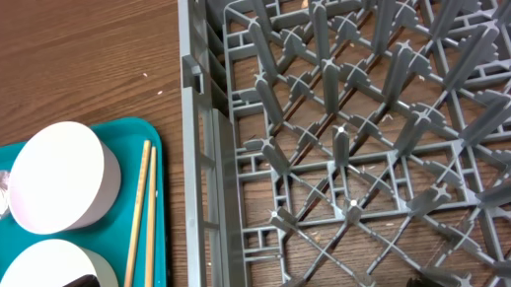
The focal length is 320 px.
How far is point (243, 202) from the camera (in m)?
0.31
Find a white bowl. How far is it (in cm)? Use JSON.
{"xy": [64, 178], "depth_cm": 35.5}
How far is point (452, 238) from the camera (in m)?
0.25
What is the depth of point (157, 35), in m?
0.41
